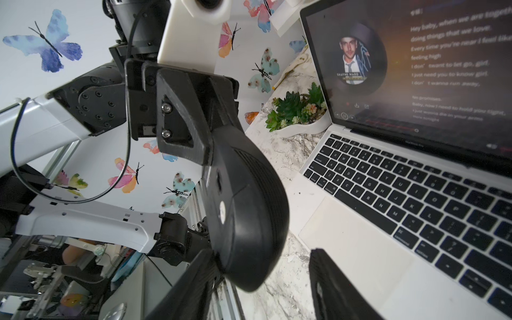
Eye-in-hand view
How much farther forward along the gripper's pointing direction is the laptop than the fingertips?
142 mm
Is the fingertip distance to the trackpad shorter than 480 mm?
Yes
How far is the laptop displaced sideways from the gripper fingers?
Right by 190 mm
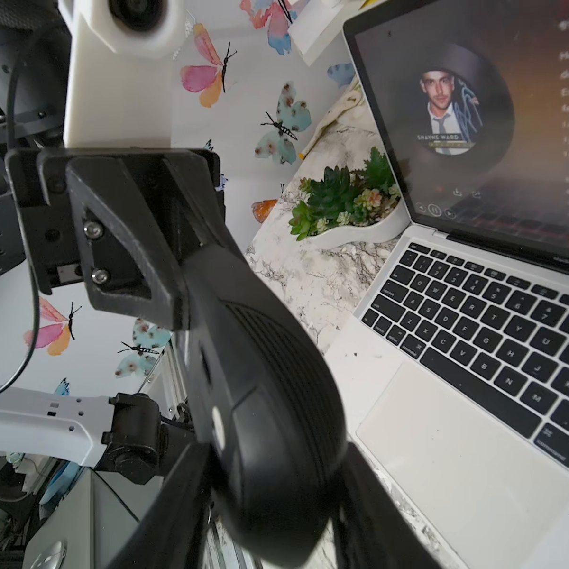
How much farther forward along the gripper's pointing direction is the silver laptop than the fingertips?
133 mm
Is the fingertip distance to the trackpad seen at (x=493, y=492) shorter than 480 mm?
Yes
How far is the silver laptop displaced sideways from the gripper fingers?
Right by 190 mm
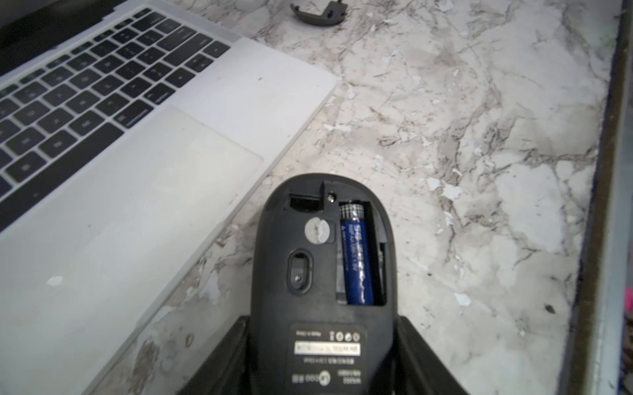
How much farther forward along the gripper's pointing direction is the laptop than the fingertips?
102 mm
How far is the laptop displaced sideways from the gripper fingers?
Left by 115 mm
